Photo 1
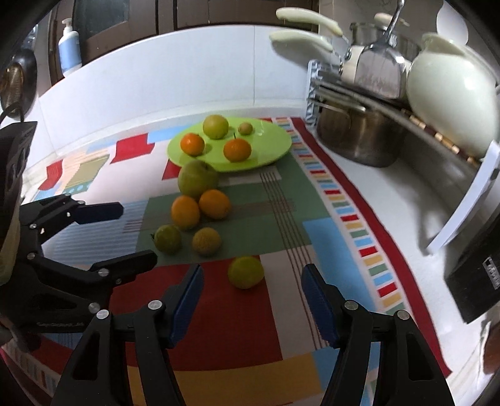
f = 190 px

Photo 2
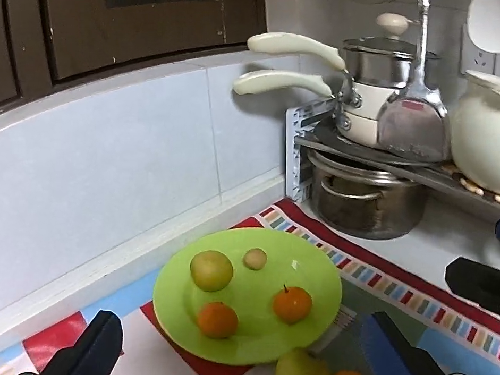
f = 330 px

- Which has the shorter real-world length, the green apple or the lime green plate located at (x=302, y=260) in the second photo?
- the green apple
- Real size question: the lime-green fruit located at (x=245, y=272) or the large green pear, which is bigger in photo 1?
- the large green pear
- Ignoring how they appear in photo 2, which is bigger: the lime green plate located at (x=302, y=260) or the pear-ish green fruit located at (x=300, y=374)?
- the lime green plate
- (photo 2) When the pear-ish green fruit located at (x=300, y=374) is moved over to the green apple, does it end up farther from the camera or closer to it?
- farther
